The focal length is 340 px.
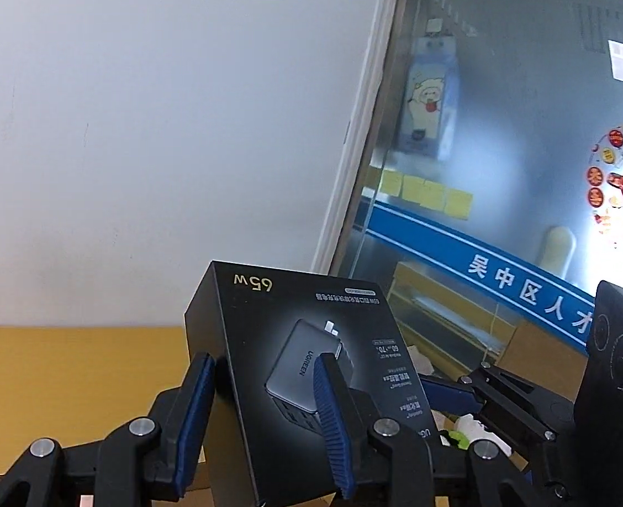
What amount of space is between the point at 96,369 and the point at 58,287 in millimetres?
215

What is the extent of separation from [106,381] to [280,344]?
0.625 m

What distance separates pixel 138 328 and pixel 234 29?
2.542ft

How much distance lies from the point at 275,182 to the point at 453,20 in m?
0.771

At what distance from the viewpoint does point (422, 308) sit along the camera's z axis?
912mm

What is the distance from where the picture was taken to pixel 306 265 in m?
1.040

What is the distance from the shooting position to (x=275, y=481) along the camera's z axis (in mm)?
91

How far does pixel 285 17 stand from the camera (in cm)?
70.1

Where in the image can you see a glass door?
(511, 111)

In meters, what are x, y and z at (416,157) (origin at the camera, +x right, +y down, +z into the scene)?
(0.316, -0.282, 0.943)

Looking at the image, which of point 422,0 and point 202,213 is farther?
point 422,0

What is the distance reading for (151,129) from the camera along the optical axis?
2.060 ft

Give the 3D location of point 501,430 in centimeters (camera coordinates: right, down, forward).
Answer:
(10.2, 8.7, 13.7)

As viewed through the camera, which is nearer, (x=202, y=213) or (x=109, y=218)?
(x=109, y=218)

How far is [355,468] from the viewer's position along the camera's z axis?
6.3cm

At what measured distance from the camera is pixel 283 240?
0.951 m

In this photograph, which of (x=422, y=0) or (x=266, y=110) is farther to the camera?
(x=422, y=0)

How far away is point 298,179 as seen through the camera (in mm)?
906
